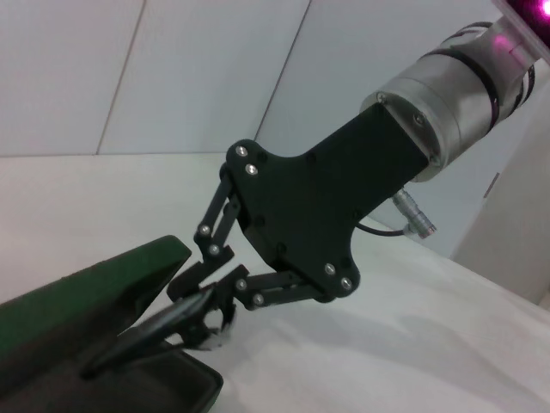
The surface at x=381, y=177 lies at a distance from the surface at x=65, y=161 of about 38.7 cm.
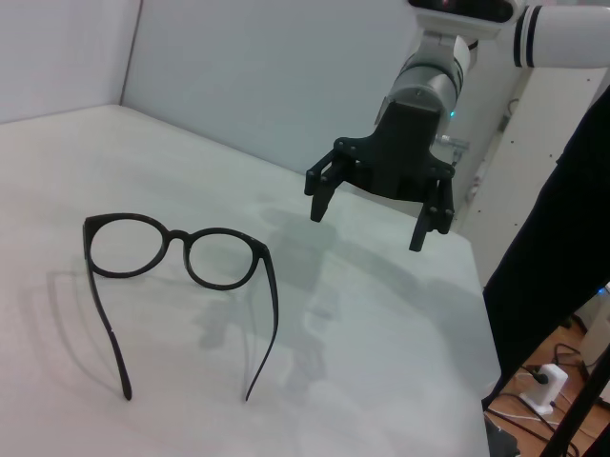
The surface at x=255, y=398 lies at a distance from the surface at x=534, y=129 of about 171.7 cm.
